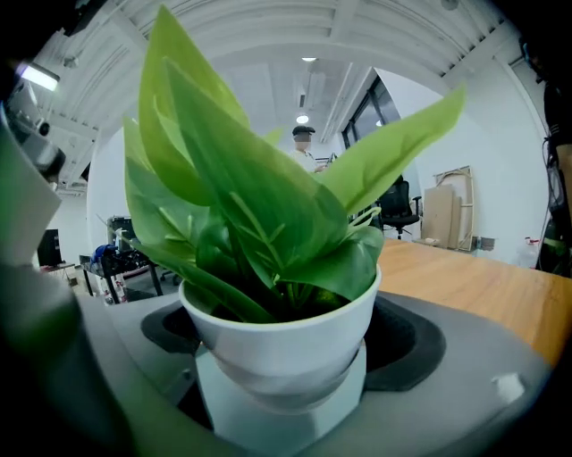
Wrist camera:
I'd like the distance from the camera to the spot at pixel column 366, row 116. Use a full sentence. Relative to the camera, the spot at pixel column 366, row 116 sits at a depth of 343.6 centimetres.
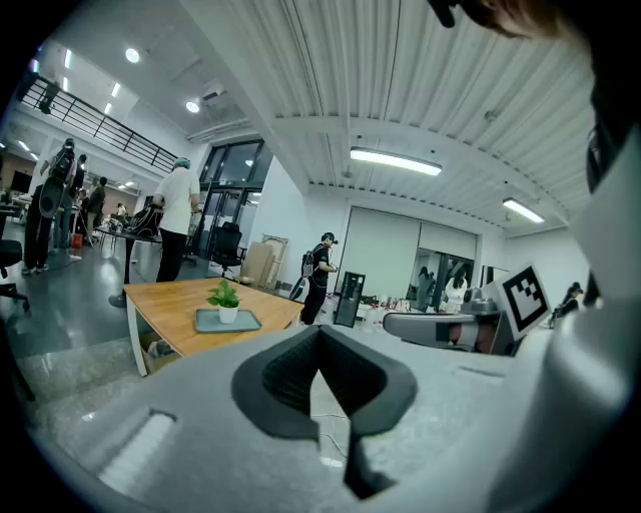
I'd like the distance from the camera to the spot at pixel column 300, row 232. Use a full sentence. Relative to the camera, the spot at pixel column 300, row 232 sits at a depth of 359.0 centimetres.
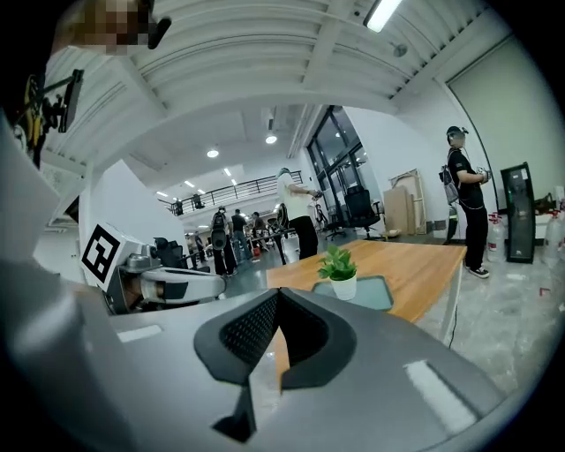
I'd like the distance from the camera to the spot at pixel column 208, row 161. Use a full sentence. Relative to the camera, the spot at pixel column 208, row 161 sits at a depth of 594.9 centimetres.
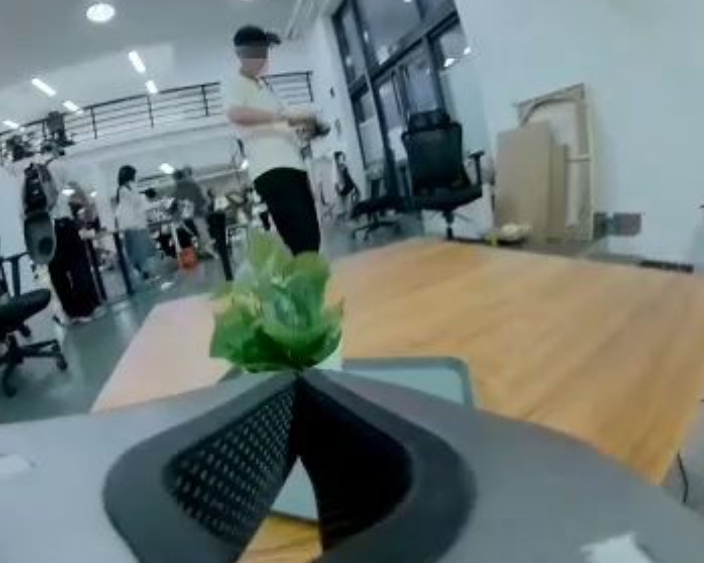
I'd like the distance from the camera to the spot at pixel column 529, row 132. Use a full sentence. Relative to the camera, the spot at pixel column 529, row 132 sits at a depth of 240.2 centimetres.
